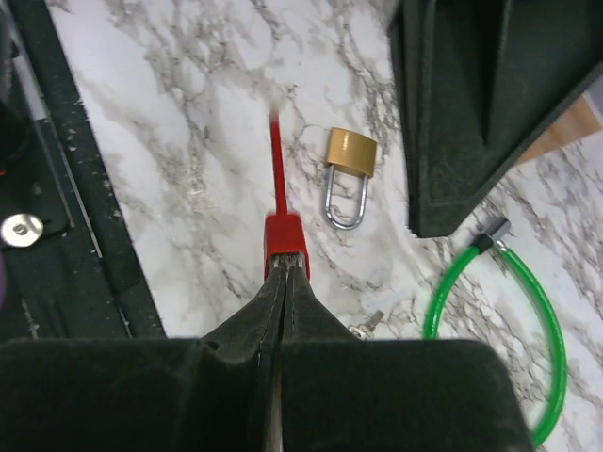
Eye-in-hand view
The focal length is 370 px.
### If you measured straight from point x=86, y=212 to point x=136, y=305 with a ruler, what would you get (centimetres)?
9.6cm

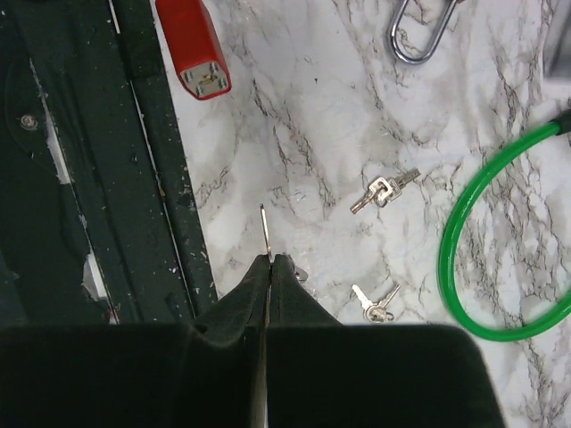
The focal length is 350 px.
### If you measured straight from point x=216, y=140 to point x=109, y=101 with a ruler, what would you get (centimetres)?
8.6cm

